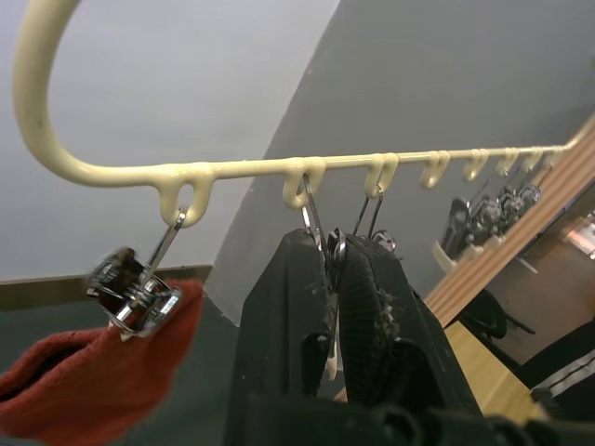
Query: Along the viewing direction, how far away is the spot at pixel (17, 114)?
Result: ~8.1 centimetres.
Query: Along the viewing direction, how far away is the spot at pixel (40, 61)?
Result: ~7.6 centimetres.
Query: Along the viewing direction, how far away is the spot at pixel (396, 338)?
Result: ~6.4 centimetres.
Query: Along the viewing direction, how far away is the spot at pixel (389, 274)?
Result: ~7.7 centimetres.
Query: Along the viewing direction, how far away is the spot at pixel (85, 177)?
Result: ~9.7 centimetres.
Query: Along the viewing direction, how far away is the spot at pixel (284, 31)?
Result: ~76.3 centimetres.
